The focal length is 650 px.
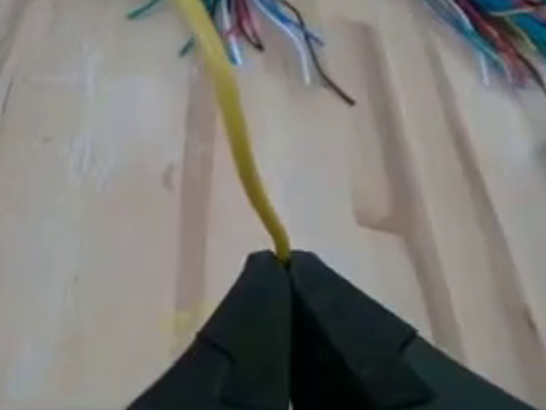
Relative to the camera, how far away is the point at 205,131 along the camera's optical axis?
31.7cm

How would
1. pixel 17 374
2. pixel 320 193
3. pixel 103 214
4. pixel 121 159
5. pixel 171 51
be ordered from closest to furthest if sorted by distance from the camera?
1. pixel 17 374
2. pixel 103 214
3. pixel 121 159
4. pixel 320 193
5. pixel 171 51

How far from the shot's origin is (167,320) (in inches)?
9.74

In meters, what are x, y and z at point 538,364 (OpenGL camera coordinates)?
(0.116, -0.070, -0.299)

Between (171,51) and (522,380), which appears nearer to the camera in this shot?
(522,380)

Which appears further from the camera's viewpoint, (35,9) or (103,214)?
(35,9)

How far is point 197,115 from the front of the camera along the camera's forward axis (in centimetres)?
32.3

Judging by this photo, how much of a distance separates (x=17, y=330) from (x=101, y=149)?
0.311 feet

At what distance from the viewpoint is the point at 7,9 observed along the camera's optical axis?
1.063 feet

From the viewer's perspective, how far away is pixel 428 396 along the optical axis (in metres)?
0.063

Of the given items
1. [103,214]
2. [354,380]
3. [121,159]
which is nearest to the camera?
[354,380]

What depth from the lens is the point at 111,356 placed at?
0.757ft

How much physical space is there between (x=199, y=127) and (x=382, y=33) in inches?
6.85

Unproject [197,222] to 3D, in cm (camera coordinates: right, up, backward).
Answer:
(-3.3, -0.7, -28.2)

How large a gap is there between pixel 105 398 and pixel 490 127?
0.285 m

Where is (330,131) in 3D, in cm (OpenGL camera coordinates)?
(3.0, 3.9, -35.0)

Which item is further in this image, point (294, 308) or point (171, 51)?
point (171, 51)

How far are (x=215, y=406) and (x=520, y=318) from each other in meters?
0.281

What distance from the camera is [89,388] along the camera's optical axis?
0.221 m

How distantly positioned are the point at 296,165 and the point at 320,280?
0.235m

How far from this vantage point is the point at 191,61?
0.348m

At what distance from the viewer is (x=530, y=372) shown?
294 millimetres

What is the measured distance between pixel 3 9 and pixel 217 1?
12.2 centimetres
